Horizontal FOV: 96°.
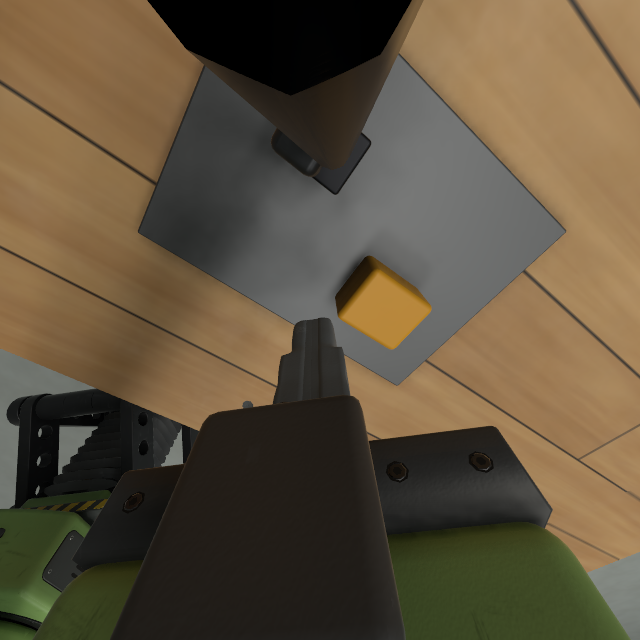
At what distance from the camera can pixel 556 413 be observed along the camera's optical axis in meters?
0.340

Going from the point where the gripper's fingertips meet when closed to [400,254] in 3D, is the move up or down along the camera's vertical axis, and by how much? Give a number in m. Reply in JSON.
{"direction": "up", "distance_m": 0.065}

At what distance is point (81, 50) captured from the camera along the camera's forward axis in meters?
0.178

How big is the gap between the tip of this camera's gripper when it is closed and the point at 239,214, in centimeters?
12.6

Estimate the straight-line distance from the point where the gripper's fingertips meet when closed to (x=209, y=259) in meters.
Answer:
0.133

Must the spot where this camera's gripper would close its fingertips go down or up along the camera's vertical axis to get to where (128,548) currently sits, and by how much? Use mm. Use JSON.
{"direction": "down", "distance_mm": 35}

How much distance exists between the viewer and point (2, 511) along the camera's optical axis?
350 mm

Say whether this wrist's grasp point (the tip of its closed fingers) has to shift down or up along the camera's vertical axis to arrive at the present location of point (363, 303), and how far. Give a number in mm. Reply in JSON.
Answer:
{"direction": "up", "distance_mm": 24}

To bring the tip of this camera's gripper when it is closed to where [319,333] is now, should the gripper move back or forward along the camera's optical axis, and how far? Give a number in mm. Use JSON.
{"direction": "back", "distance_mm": 22}

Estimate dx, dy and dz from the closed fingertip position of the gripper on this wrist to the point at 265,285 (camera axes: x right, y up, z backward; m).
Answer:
(-0.045, 0.041, -0.089)

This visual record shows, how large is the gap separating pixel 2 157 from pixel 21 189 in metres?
0.021

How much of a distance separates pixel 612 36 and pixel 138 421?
70.1 cm

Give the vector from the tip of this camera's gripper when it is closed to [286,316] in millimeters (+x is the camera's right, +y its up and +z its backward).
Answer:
(-29, 15, -104)

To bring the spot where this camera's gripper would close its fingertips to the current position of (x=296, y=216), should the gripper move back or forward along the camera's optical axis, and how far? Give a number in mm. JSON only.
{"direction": "forward", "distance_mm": 62}

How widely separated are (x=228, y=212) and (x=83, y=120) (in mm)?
109

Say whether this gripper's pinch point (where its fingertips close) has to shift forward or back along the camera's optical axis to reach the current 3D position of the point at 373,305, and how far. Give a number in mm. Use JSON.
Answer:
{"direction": "forward", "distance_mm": 59}

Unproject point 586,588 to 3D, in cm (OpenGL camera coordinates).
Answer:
(4.0, -4.0, -4.2)

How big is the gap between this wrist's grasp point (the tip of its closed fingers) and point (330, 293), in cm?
10.1

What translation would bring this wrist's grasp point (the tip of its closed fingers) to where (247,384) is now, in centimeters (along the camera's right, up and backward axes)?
(-7.7, -5.9, -15.4)

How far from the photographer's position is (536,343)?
0.954 ft
